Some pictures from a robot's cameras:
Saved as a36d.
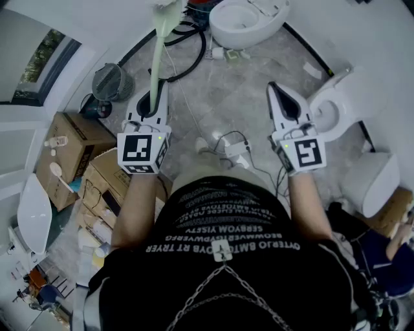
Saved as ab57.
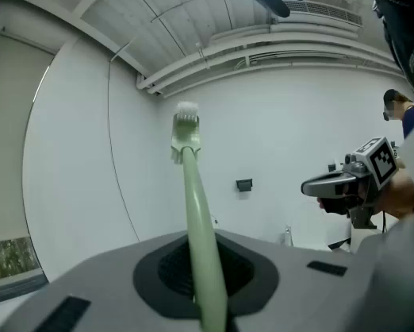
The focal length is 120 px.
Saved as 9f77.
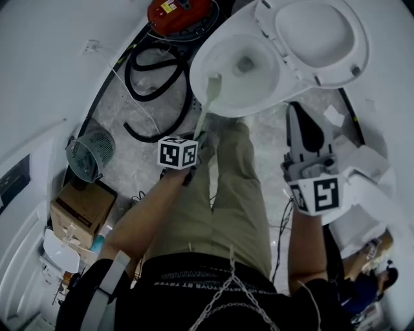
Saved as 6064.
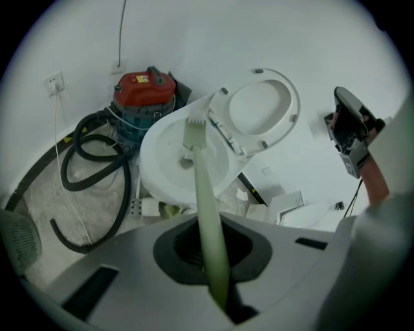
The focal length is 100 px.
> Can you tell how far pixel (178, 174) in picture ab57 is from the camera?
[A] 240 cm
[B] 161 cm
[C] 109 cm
[B]
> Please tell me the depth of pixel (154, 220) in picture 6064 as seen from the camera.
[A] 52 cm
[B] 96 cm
[A]
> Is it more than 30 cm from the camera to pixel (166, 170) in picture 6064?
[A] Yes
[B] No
[A]
